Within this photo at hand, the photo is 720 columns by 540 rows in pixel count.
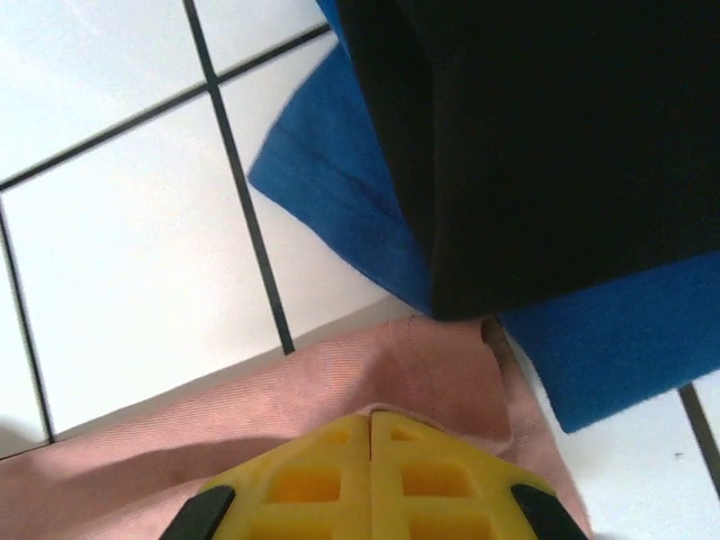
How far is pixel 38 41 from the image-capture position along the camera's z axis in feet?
0.54

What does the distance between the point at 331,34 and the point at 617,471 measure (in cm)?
14.7

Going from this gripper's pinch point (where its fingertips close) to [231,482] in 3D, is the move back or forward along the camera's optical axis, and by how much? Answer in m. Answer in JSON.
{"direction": "back", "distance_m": 0.028}

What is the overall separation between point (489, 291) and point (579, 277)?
1.7cm

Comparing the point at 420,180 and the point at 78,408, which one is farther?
the point at 78,408

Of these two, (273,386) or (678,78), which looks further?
(273,386)

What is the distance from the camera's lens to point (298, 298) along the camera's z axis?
136 millimetres

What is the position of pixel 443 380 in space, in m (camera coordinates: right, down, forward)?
(0.022, 0.028, 0.116)

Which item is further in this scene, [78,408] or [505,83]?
[78,408]

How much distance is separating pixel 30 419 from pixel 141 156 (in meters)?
0.10

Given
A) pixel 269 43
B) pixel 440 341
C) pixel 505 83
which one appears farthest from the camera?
pixel 269 43

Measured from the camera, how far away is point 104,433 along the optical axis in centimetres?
14.8

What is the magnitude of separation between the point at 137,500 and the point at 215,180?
0.349 feet

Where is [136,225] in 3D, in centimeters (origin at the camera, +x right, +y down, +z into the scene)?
(-7.7, -1.7, 15.2)

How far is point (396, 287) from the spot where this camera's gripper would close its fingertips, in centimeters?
4.2

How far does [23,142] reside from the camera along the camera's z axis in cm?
16.6

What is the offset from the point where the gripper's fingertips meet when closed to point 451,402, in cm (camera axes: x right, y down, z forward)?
(2.2, -0.1, 2.2)

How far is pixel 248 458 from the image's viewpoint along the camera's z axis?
0.443 feet

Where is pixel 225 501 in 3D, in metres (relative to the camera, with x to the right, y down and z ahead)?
(-0.018, 0.031, 0.060)

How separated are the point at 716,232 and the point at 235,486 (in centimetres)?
9.2

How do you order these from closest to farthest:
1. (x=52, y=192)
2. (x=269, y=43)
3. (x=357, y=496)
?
(x=357, y=496) → (x=269, y=43) → (x=52, y=192)

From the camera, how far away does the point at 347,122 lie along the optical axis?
12.6cm

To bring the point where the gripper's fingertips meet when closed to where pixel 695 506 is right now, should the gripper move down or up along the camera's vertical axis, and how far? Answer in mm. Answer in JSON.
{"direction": "down", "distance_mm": 23}

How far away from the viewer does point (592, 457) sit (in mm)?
115

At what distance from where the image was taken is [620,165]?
8.0 centimetres

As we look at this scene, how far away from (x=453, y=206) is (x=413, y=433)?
0.141ft

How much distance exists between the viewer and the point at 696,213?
79 millimetres
